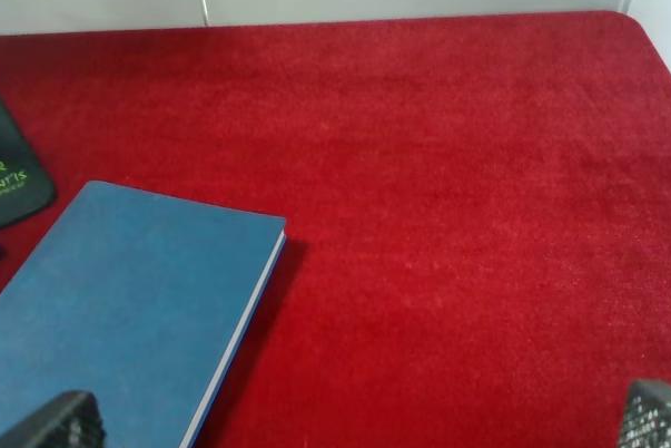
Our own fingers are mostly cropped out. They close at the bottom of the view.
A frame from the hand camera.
- the notebook located at (129, 305) left or right of hand: left
- sensor-to-notebook located at (129, 305) distance: 42.2 cm
